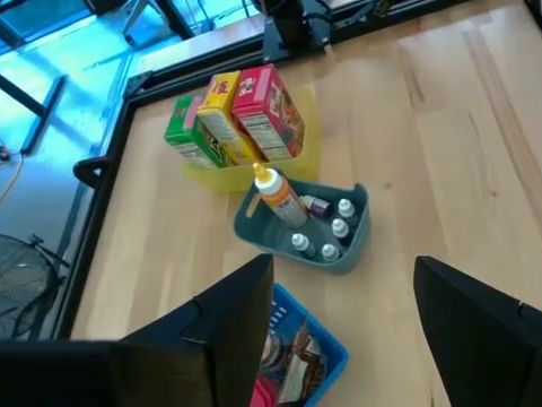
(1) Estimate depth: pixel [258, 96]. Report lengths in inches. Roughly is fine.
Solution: 18 inches.
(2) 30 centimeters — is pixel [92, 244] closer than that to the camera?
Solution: Nope.
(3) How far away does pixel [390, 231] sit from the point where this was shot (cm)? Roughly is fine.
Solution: 42 centimeters.
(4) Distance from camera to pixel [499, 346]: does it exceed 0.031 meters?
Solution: Yep.
